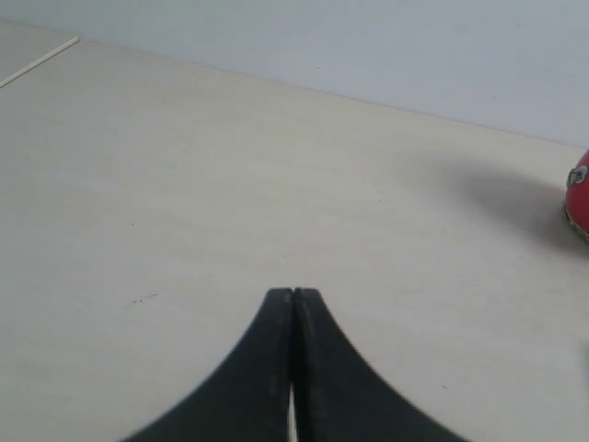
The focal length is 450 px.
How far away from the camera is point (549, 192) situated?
0.536 metres

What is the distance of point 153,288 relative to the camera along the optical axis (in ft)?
1.072

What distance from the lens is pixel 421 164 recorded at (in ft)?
1.771

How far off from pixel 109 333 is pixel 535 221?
0.421 metres

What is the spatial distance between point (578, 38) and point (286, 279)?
0.507m

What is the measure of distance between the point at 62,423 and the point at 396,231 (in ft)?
0.986

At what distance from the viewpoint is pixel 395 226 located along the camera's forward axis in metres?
0.433

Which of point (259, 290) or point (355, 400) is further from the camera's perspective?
point (259, 290)

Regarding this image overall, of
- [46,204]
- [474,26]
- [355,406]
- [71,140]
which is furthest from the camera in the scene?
[474,26]

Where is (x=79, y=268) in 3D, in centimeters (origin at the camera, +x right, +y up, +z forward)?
(-15.4, -4.9, 33.0)

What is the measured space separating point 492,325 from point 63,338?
0.306 m

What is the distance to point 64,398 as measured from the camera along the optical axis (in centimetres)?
25.7

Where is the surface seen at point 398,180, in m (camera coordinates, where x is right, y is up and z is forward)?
(0.116, 0.023, 0.502)

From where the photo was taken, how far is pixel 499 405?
30.0 cm

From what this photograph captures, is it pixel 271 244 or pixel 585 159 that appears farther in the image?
pixel 585 159

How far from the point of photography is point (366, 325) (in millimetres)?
333

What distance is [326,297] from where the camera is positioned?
348 mm

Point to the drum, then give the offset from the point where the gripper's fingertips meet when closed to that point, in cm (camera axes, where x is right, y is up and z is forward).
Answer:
[580,193], offset (29.1, 3.8, 34.6)
